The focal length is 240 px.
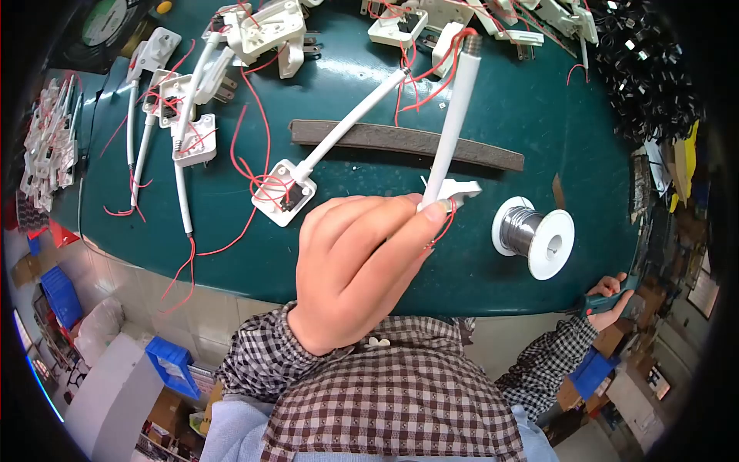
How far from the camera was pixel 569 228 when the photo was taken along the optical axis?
0.158m

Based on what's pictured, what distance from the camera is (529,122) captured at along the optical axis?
19.2 cm

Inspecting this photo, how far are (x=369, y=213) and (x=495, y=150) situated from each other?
12.7cm

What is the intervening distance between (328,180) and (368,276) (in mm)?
102

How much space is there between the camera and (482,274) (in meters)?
0.234

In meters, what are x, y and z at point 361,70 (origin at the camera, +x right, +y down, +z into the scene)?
(-0.004, -0.131, 0.168)

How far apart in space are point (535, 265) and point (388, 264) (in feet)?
0.473

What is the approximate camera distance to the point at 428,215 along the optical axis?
123mm

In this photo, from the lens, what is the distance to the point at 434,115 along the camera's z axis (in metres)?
0.184

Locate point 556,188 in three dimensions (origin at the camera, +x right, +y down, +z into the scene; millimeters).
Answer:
(233, -46, 217)

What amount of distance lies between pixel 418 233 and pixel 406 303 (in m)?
0.144

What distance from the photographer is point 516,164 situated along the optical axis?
175 mm

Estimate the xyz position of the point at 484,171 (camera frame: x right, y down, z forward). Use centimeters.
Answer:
(11.3, -5.2, 20.2)

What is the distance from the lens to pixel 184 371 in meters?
1.000

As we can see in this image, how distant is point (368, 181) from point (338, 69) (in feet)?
0.339

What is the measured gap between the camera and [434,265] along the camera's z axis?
22.3 centimetres

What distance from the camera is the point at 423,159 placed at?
0.194 m
